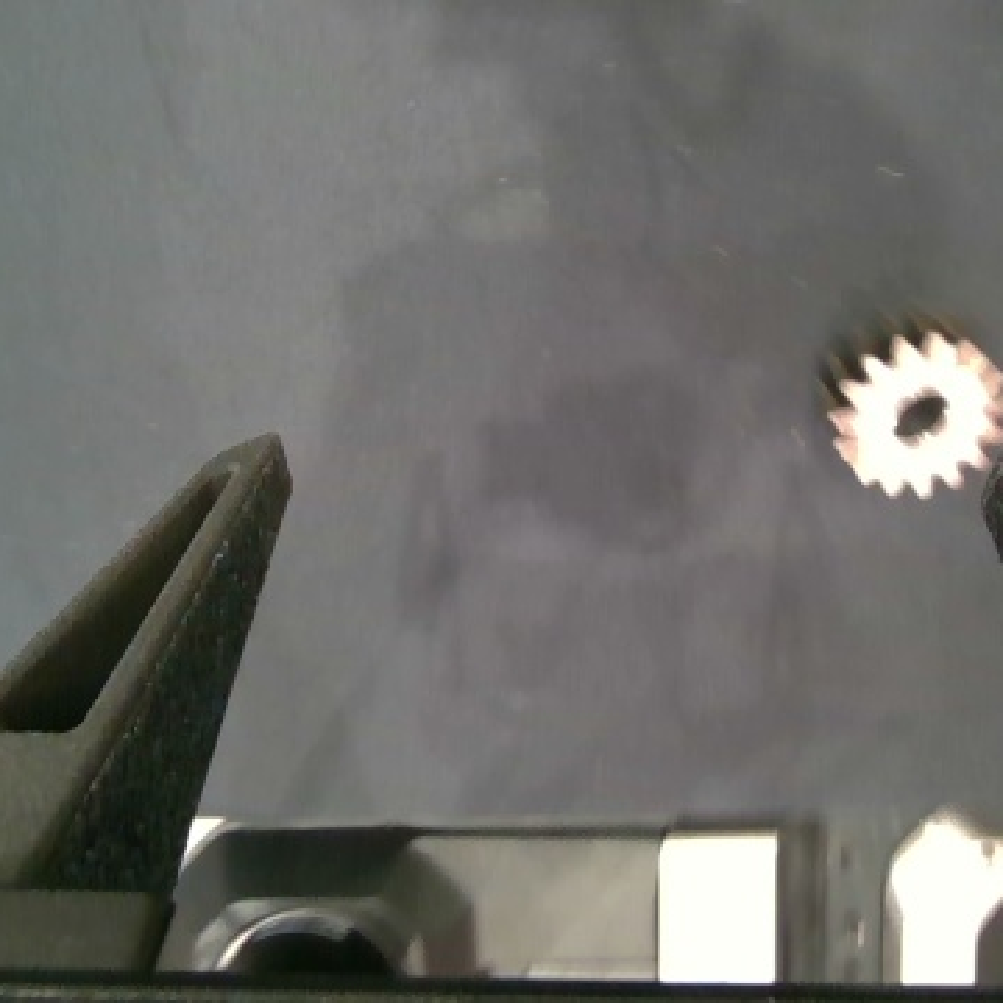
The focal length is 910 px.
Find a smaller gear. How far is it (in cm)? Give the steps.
Location: (918, 422)
Edges: (856, 470), (986, 357)
Apparent span = √((986 - 856)² + (470 - 357)²) = 172 px
Physical span ≈ 4.0 cm
Distance from the camera = focal length × physical span / apparent span = 910 × 4.0 / 172 = 21.2 cm
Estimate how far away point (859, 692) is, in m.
0.300
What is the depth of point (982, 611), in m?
0.281
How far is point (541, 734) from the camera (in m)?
0.314
